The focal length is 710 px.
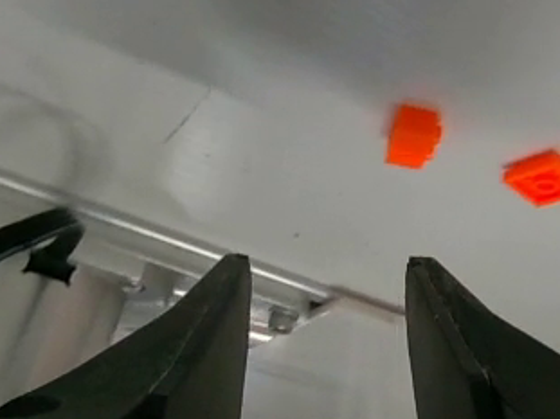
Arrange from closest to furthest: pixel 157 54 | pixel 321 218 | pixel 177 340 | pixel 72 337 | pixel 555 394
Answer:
pixel 555 394 → pixel 177 340 → pixel 157 54 → pixel 321 218 → pixel 72 337

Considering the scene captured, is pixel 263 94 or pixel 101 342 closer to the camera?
pixel 263 94

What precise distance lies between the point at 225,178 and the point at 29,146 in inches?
2.46

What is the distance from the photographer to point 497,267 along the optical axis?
23.6cm

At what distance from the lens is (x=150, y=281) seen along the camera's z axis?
26.3 cm

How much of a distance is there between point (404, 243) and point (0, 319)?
0.14 metres

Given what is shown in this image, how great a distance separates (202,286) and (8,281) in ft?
0.47

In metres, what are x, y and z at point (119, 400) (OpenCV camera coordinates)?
(-0.017, 0.020, 0.078)

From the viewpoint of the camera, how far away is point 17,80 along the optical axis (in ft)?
0.63

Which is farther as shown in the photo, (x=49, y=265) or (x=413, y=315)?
(x=49, y=265)

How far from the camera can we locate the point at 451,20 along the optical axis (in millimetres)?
137

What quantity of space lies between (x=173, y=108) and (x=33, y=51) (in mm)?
37

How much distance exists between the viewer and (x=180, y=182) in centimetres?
22.6

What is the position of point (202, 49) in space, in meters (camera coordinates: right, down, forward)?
(-0.018, -0.037, 0.163)

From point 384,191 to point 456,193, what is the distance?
0.02 metres

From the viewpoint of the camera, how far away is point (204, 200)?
23.5cm

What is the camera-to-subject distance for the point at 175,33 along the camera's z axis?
159 mm

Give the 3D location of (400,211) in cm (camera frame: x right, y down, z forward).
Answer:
(3.7, 0.0, 21.4)

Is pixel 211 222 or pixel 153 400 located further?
pixel 211 222

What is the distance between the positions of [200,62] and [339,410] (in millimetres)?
319

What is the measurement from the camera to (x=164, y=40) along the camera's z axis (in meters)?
0.16

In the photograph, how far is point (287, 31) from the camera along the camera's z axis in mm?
151

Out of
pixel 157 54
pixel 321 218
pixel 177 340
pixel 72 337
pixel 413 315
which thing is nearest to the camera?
pixel 177 340
